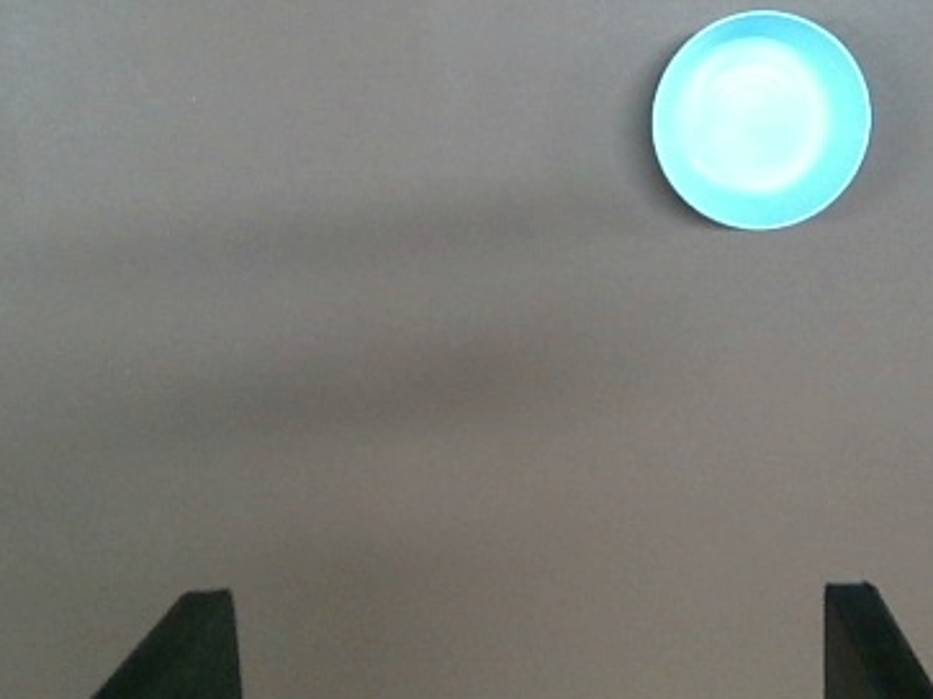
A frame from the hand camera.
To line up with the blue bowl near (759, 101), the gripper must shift right.
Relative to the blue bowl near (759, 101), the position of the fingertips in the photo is lower.
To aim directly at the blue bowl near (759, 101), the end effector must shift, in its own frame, up.
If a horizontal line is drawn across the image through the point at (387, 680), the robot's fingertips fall above it.
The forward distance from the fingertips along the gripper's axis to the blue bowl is 16.7 inches.
